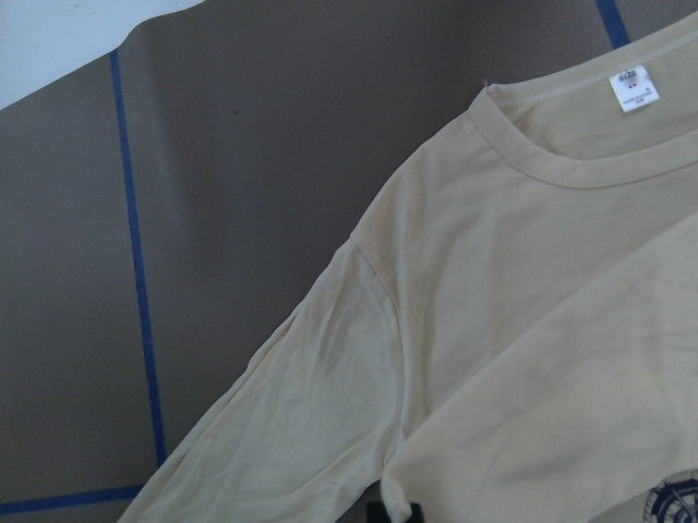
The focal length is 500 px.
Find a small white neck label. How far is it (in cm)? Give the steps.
Pixel: (634, 87)
Endpoints: (626, 70), (642, 106)
Apparent span = sqrt((642 - 626)^2 + (106 - 70)^2) = 39 px
Actual span: about 2.5 cm
Distance from the camera = focal length * actual span / apparent span = 500 * 2.5 / 39 = 32.1 cm
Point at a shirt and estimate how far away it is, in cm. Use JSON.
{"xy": [531, 331], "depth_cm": 25.5}
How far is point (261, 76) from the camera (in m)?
0.414
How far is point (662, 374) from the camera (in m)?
0.264
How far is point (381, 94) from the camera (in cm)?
37.2
